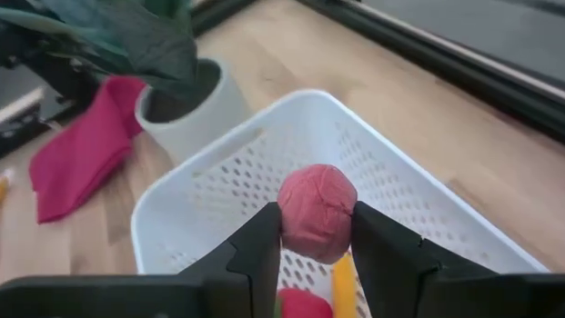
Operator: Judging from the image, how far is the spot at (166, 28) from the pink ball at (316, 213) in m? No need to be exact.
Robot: 0.17 m.
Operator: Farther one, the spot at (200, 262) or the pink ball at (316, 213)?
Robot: The pink ball at (316, 213).
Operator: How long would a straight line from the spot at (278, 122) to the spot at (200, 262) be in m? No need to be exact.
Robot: 0.15 m.
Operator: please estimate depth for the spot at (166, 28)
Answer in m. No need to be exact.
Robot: 0.20 m.
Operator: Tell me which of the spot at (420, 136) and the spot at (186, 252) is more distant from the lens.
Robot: The spot at (420, 136).
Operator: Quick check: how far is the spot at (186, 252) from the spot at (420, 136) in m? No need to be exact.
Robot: 0.21 m.
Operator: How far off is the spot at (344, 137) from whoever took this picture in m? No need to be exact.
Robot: 0.20 m.
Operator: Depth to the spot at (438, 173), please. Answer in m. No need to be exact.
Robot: 0.23 m.
